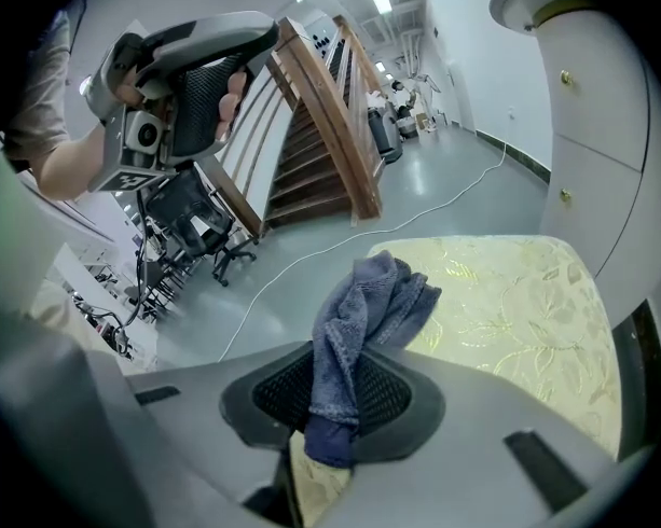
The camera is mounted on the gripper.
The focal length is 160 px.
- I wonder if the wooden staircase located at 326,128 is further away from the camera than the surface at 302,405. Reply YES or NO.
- YES
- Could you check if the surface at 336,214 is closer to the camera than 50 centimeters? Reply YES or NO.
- NO
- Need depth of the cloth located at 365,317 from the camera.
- ~9.6 centimeters
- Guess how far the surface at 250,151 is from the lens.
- ~170.8 centimeters
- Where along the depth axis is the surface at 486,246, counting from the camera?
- ~12.1 centimeters
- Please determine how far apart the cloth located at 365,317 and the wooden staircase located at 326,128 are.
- ~99.5 centimeters
